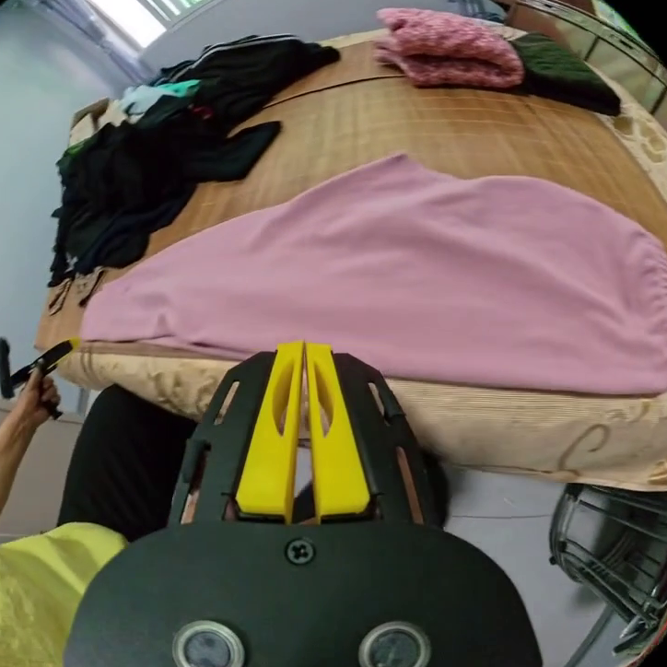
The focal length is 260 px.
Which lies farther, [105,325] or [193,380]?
[105,325]

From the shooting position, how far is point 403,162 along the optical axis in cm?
25.3

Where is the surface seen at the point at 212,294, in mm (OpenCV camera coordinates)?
(-146, -50, 287)

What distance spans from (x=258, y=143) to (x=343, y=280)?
0.396 meters

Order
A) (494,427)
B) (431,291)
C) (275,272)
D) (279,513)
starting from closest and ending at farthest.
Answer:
(279,513) → (494,427) → (431,291) → (275,272)

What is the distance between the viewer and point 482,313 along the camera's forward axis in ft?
0.644

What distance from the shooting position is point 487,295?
198 millimetres

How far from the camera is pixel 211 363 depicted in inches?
10.57

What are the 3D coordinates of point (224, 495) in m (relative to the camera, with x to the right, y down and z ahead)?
(-0.028, 0.042, 0.054)

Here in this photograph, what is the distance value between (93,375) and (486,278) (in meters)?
0.683

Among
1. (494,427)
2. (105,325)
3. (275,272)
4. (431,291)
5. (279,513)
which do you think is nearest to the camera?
(279,513)

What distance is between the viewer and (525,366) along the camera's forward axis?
17.1cm

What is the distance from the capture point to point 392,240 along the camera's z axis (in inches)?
9.29

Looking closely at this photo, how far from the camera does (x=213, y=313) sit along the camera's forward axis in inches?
10.89

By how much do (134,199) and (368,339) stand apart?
581 mm

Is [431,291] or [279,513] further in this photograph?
[431,291]

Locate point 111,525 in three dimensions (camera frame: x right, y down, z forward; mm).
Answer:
(-294, 254, 194)

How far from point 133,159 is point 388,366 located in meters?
0.607

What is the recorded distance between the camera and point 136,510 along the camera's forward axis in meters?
0.238

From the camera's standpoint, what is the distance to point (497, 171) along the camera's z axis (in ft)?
0.835

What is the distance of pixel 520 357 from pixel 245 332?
0.837 feet

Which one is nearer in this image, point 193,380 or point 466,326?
point 466,326

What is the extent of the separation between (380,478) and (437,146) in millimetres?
408
